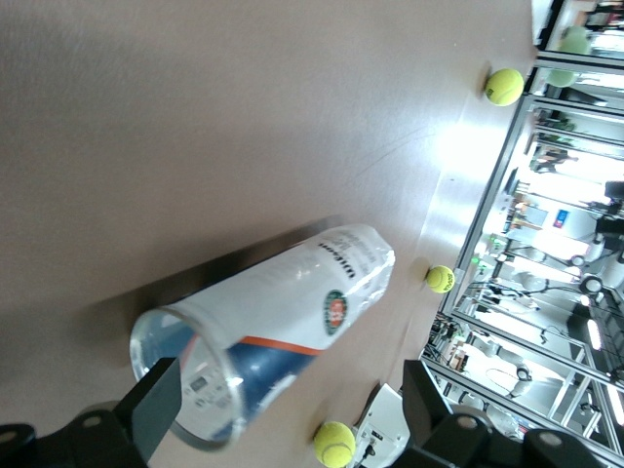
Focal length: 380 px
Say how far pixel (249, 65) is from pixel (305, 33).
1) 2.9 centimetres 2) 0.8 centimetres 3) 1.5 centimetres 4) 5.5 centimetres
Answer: 4
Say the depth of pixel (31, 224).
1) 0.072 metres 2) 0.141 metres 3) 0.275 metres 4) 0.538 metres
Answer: 2
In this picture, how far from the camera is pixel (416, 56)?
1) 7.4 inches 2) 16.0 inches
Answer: 2
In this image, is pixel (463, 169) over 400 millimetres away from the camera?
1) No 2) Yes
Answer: 2
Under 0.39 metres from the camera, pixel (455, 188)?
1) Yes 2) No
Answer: 2
